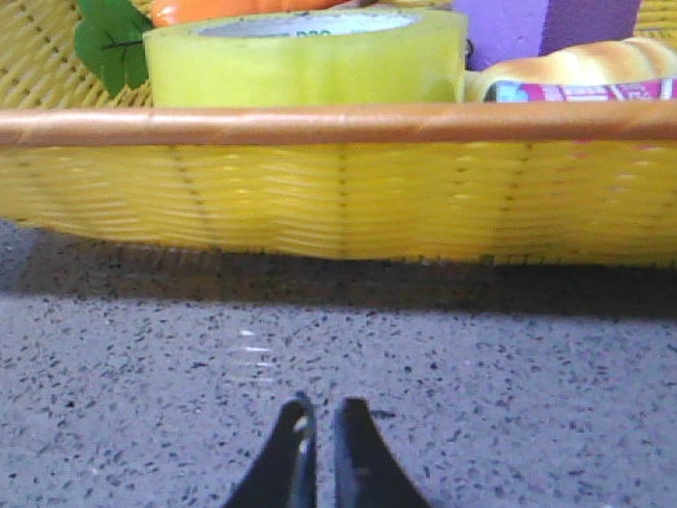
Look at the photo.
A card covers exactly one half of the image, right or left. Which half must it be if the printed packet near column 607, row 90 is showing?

left

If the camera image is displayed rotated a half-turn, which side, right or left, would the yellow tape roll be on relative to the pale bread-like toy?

right

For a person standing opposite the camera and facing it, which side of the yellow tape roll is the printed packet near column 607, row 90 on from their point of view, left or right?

left

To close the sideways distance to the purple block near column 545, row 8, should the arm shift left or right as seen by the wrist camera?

right

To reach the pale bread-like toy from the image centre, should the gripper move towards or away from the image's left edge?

away from

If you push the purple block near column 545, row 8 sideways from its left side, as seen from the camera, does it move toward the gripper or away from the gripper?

away from the gripper

